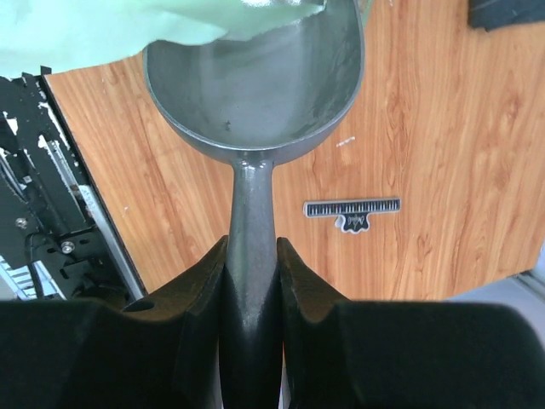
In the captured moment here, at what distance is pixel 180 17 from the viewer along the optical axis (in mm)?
124

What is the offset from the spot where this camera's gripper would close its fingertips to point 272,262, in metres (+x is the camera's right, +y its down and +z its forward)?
(0.007, 0.000, -0.043)

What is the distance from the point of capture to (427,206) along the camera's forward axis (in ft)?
1.66

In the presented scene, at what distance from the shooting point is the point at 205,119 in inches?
5.58

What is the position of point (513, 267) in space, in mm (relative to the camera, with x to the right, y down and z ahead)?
(483, 130, 651)

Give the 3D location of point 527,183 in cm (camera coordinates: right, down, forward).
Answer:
(42.8, -3.1, 54.4)

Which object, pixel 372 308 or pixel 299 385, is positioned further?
pixel 299 385

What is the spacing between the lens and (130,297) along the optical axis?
1.389 ft

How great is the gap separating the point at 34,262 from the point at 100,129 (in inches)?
6.92

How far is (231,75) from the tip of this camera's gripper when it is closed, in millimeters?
78

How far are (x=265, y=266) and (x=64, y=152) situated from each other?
316 millimetres

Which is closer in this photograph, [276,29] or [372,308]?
[372,308]

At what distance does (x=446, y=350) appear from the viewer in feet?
0.10

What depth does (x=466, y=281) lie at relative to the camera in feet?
2.06

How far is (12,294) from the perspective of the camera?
1.278 feet

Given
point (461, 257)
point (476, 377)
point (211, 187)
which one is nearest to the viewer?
point (476, 377)

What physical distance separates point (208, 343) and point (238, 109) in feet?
0.33

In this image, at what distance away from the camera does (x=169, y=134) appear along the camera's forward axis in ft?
1.16

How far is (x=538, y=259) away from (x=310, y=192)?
56.0cm

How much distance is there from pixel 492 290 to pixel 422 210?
35.0cm

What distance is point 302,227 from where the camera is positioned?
0.46 m

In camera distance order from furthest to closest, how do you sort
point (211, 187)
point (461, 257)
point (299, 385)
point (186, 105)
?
point (461, 257), point (211, 187), point (186, 105), point (299, 385)

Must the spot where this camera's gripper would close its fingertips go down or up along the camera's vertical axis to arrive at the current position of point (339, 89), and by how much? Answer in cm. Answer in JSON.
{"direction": "up", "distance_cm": 6.4}

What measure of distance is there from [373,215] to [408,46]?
22.5cm

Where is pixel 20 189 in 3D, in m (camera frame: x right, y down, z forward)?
(-0.255, -0.013, 0.334)

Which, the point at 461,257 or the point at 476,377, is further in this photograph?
the point at 461,257

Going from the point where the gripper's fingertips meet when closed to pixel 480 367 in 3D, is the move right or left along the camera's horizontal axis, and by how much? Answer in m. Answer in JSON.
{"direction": "right", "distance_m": 0.026}
